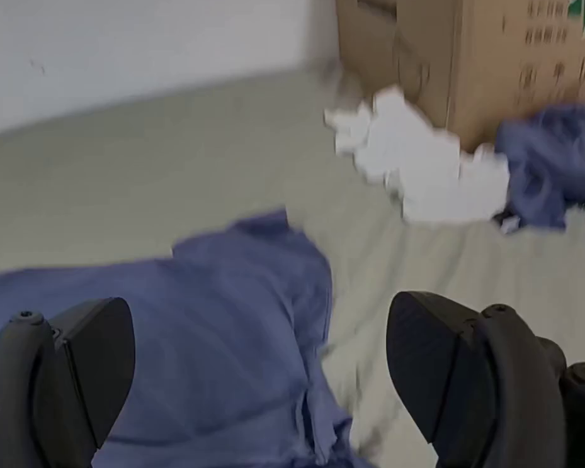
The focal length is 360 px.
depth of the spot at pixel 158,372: 34.6 centimeters
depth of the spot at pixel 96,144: 73.1 centimeters
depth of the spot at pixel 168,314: 39.1 centimeters
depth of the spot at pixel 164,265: 43.9 centimeters
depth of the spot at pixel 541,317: 34.3 centimeters
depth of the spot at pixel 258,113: 75.5 centimeters
